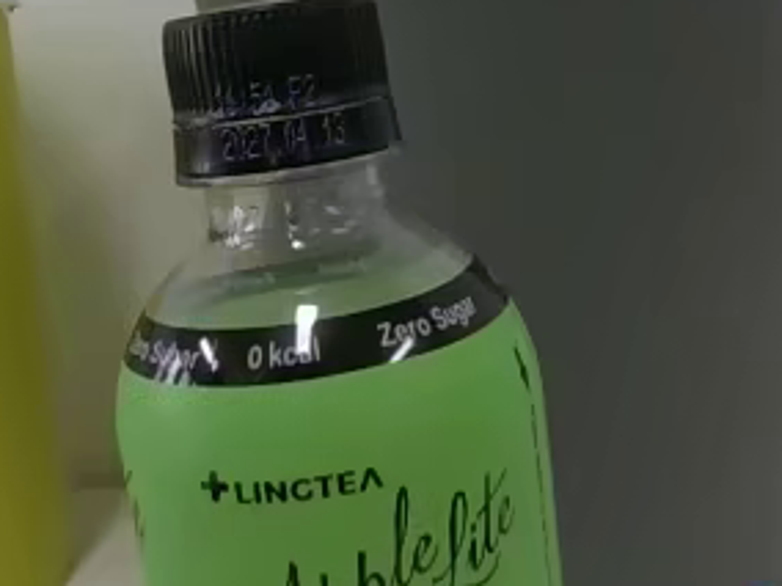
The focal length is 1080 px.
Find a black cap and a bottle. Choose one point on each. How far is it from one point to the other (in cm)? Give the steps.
Black cap: pixel (323, 75), depth ≈ 13.6 cm
Bottle: pixel (337, 471), depth ≈ 13.2 cm
Difference in the image plane ≈ 4.9 cm
Depth difference = 13.6 − 13.2 = 0.4 cm
Total distance = √(difference in the image plane² + depth difference²) = √(4.9² + 0.4²) = 4.9 cm
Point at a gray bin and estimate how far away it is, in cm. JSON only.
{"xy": [653, 125], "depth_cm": 25.4}
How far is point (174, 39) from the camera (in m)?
0.139
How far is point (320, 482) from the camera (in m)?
0.133
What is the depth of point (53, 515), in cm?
43.2
